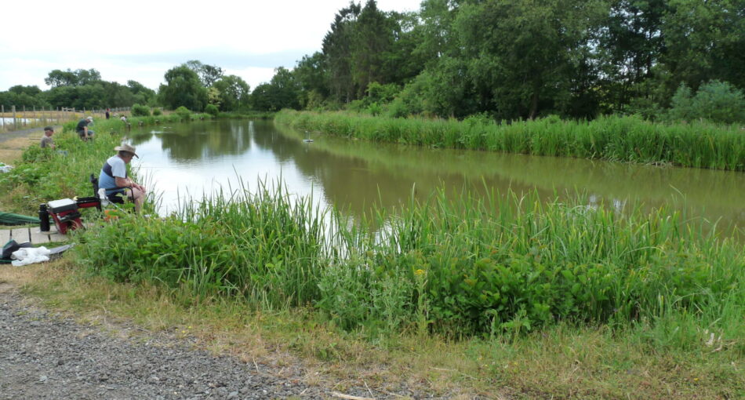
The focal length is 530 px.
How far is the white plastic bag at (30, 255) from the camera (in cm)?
528.1
